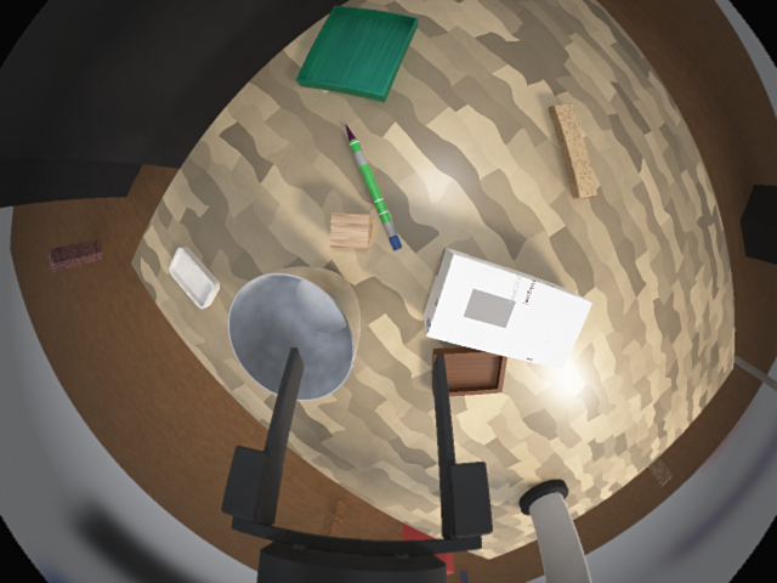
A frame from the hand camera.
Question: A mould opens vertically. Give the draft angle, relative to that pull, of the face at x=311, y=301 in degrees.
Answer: 90

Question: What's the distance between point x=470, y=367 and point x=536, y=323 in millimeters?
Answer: 92

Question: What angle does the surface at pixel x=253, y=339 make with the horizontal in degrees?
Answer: 85

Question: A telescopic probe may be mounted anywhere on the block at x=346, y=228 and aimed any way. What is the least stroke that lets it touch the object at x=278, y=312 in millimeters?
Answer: 19

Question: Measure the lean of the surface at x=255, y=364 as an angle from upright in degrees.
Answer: 2

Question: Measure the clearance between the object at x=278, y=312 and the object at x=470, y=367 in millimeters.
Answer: 81

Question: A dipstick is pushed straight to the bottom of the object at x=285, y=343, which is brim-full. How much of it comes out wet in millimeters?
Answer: 96

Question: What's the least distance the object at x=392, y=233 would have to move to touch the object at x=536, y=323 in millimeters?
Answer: 38

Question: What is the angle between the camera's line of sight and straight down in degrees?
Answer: 15

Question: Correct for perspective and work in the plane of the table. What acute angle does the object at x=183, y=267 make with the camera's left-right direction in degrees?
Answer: 43

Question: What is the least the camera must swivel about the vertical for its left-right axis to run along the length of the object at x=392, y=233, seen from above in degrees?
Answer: 68

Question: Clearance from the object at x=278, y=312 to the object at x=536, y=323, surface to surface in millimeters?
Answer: 53

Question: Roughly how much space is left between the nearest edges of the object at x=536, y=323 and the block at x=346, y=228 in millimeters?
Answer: 66

